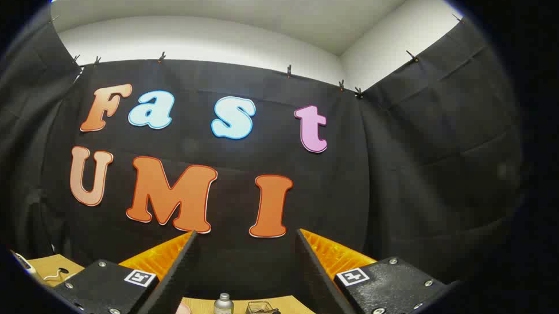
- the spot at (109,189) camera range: 546 mm
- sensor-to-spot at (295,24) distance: 1744 mm
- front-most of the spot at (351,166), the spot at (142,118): The spot at (142,118)
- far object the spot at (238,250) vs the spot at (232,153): The spot at (232,153)
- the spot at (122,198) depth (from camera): 560 mm
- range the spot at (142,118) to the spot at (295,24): 2132 mm
